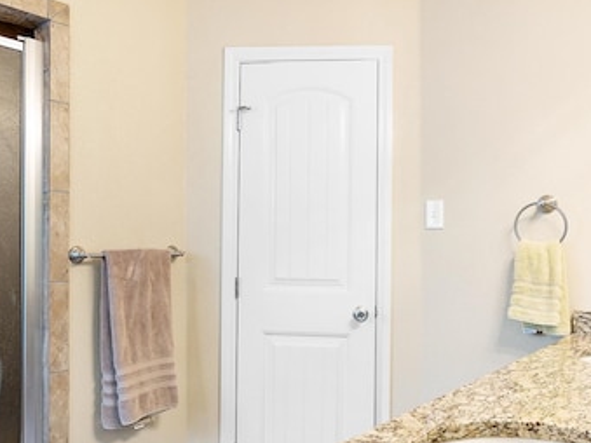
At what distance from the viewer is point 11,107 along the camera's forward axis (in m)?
1.89

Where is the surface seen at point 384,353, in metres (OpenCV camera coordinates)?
(0.37, 0.56, 2.42)

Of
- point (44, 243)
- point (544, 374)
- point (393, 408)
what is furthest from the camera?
point (393, 408)

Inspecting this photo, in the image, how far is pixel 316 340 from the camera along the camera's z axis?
2.46m

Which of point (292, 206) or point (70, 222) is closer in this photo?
point (70, 222)

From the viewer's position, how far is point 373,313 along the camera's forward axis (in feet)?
7.97

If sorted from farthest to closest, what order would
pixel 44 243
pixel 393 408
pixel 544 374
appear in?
pixel 393 408
pixel 44 243
pixel 544 374

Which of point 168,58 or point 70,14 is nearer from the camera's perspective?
point 70,14

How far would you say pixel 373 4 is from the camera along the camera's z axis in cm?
246

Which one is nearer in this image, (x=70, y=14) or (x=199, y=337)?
(x=70, y=14)

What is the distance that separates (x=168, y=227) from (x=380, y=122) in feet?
3.32

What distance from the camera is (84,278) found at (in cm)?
208

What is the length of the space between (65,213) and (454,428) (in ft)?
5.03

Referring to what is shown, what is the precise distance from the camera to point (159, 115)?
2385mm

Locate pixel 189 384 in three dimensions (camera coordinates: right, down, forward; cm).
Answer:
(-48, 73, 250)

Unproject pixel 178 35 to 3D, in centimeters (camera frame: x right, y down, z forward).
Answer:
(-52, -82, 248)

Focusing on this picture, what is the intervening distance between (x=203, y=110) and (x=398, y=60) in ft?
2.84

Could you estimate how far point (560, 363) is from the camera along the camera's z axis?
1515 millimetres

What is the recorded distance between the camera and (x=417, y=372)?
240 cm

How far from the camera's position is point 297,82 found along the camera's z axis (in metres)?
2.47

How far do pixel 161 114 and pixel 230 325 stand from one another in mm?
966

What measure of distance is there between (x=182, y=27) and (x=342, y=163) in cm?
94

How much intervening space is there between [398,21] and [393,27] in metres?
0.03
